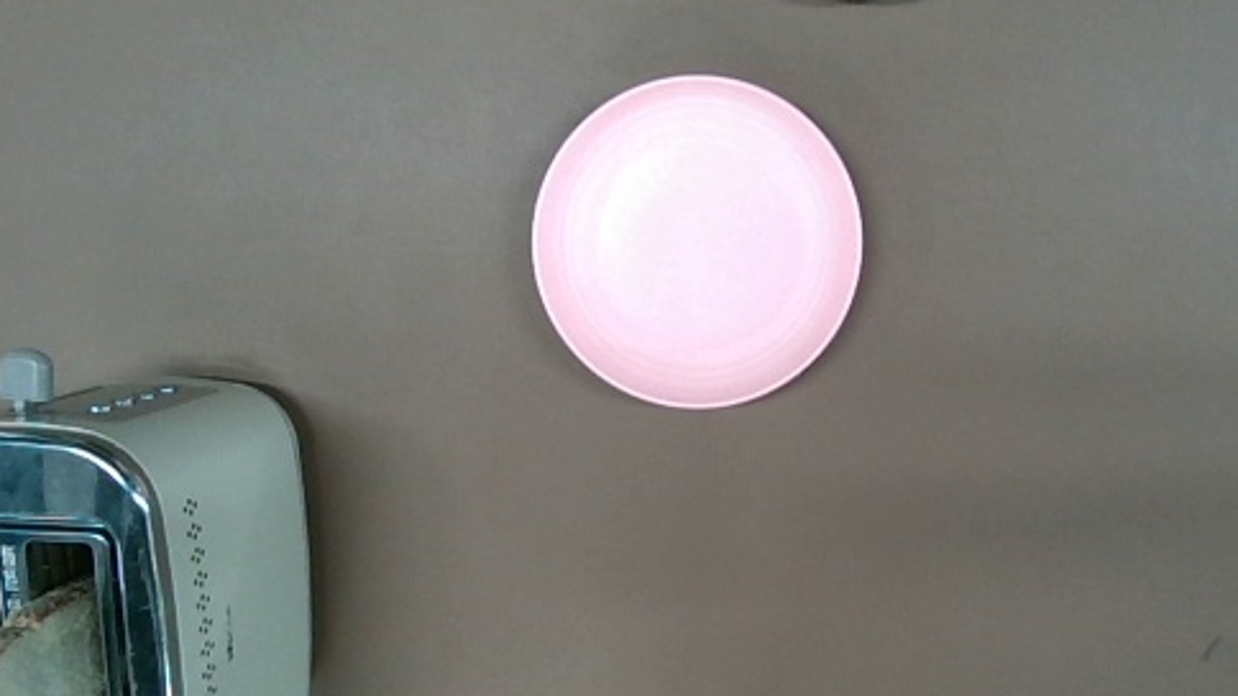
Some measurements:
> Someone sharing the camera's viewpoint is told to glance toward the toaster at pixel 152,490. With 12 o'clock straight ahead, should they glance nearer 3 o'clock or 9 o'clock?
9 o'clock
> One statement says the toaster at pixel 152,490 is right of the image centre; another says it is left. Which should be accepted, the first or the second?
The second
